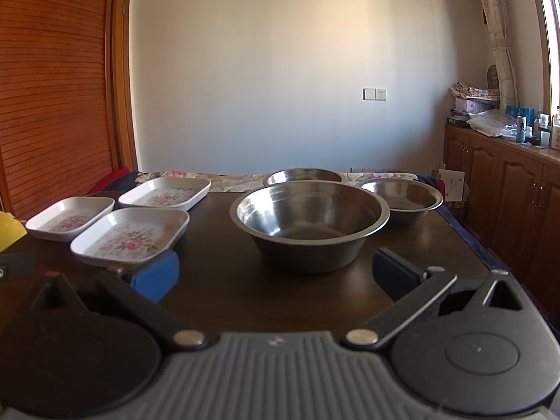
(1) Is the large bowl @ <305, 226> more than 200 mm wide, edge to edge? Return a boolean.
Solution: false
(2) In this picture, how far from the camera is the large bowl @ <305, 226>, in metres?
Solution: 0.375 m
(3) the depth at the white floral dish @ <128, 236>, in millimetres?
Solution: 372 mm
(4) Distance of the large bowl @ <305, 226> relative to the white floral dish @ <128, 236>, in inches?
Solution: 9.7 in
